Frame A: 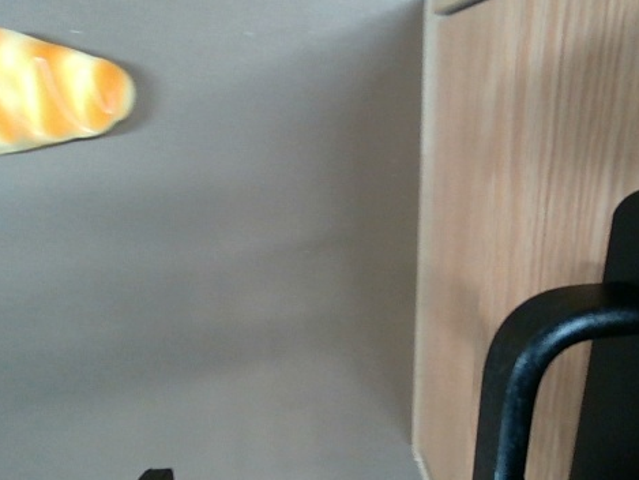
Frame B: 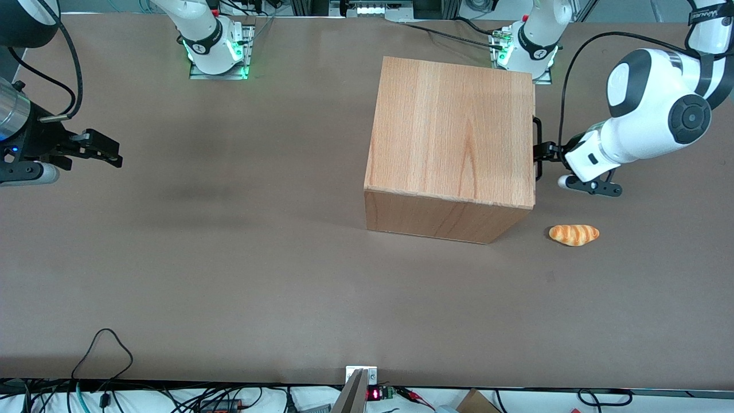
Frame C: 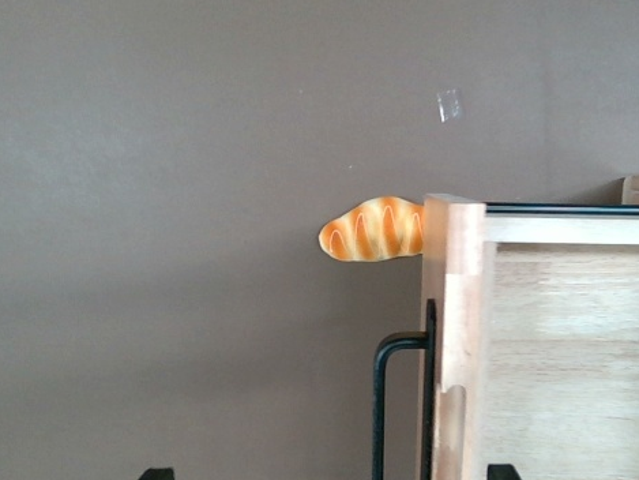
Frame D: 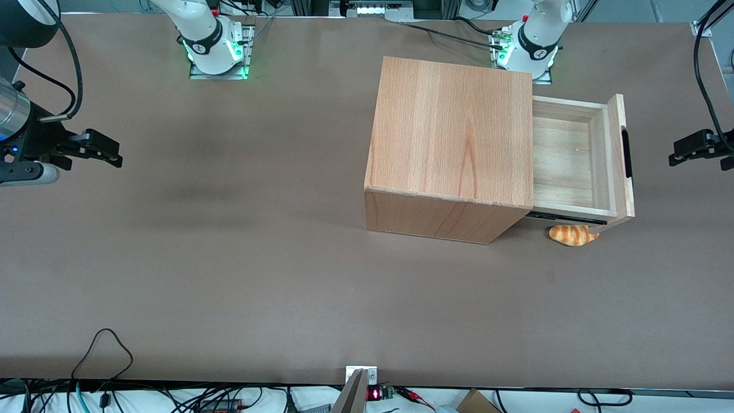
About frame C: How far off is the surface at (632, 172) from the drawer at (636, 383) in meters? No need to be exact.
~0.27 m

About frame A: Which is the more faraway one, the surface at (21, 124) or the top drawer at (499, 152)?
the surface at (21, 124)

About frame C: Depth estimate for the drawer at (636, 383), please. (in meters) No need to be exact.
~0.34 m

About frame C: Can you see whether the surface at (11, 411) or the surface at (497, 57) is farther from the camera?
the surface at (11, 411)

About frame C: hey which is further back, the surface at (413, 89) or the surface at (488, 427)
the surface at (413, 89)

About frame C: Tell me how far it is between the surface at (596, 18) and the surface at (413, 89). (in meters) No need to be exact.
~0.19 m

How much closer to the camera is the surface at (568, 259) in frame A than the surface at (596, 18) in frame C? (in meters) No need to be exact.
0.35 m

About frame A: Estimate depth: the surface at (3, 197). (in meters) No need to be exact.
~0.34 m

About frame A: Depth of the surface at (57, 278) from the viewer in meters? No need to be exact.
~0.36 m

